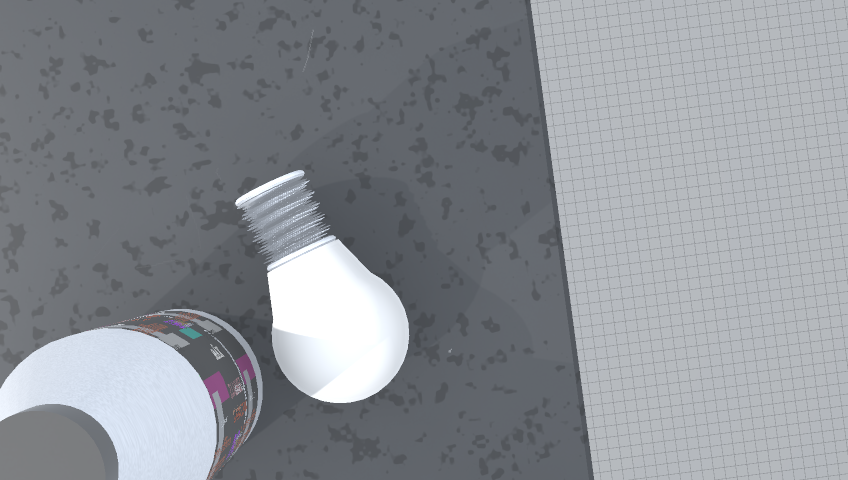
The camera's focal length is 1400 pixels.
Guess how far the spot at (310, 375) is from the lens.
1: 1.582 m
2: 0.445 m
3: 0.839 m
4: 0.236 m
2
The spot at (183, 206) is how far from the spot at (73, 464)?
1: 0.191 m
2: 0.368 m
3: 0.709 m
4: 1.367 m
1
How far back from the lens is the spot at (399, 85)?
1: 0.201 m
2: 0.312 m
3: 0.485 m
3
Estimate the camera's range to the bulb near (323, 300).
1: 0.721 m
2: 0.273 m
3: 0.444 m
3
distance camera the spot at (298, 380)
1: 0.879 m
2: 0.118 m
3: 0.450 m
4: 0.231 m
3
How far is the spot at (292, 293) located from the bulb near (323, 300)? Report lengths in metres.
0.011 m
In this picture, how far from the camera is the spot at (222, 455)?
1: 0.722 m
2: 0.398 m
2
